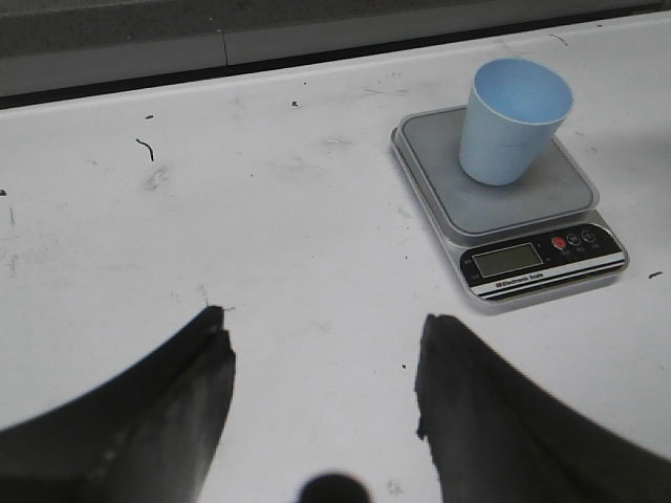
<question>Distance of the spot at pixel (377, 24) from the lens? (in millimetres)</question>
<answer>roughly 577 mm</answer>
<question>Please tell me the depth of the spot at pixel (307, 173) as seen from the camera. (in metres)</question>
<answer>roughly 0.489 m</answer>
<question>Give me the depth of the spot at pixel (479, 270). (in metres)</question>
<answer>roughly 0.409 m</answer>
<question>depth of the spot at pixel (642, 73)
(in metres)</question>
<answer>roughly 0.614 m</answer>
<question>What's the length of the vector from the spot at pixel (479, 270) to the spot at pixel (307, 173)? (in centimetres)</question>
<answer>roughly 18.4 cm</answer>
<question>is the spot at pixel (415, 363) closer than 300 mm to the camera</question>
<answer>nope</answer>
